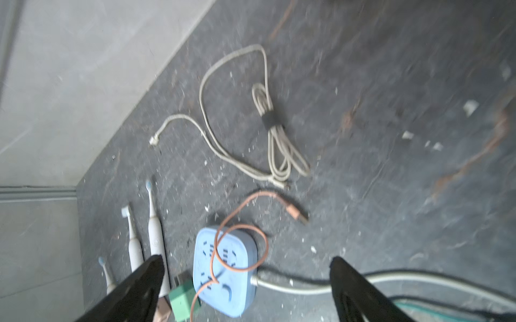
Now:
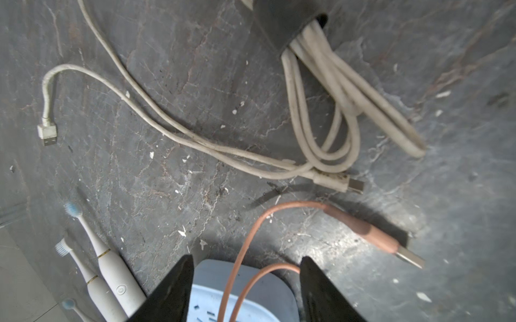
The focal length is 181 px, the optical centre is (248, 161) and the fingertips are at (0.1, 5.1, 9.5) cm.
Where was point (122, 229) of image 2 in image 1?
[170, 204]
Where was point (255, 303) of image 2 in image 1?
[235, 237]
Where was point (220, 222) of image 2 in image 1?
[229, 203]
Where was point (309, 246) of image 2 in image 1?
[269, 220]
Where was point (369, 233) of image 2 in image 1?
[289, 206]
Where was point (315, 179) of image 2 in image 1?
[273, 182]
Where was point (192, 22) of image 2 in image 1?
[241, 113]
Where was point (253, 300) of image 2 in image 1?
[235, 236]
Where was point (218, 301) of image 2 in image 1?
[214, 236]
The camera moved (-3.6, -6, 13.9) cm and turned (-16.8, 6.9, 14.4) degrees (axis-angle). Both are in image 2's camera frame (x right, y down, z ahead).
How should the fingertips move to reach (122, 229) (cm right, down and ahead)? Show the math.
Same point in image 1: (170, 204)
Lens distortion: small
With the camera's turn undone = (170, 204) rotated by (16.8, -6.9, -14.4) degrees = (154, 172)
Parallax in y = 172 - 229 = -57 px
Pixels from centre = 172 - 161 = 11 px
Depth = (focal length × move down - pixels from centre × move ahead) / parallax = (181 × (-6) - 11 × 13.9) / (-57) = (-1086 - 152.9) / (-57) = -1238.9 / (-57) = 21.7 cm
Right of the camera ≈ -15.1 cm
Down from the camera ≈ 7.7 cm
Offset = (right, down, depth) - fingertips = (-15.1, 7.7, 21.7) - (0.1, 5.1, 9.5) = (-15.2, 2.6, 12.2) cm
Would closing now pinch that exact spot? no
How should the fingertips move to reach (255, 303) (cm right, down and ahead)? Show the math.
Same point in image 1: (235, 237)
Lens distortion: small
With the camera's turn undone = (235, 237) rotated by (16.8, -6.9, -14.4) degrees = (226, 184)
Parallax in y = 184 - 303 = -119 px
Pixels from centre = 184 - 161 = 23 px
Depth = (focal length × move down - pixels from centre × move ahead) / parallax = (181 × (-6) - 23 × 13.9) / (-119) = (-1086 - 319.7) / (-119) = -1405.7 / (-119) = 11.8 cm
Right of the camera ≈ 0.4 cm
Down from the camera ≈ 8.7 cm
Offset = (right, down, depth) - fingertips = (0.4, 8.7, 11.8) - (0.1, 5.1, 9.5) = (0.3, 3.6, 2.3) cm
Would closing now pinch that exact spot? no
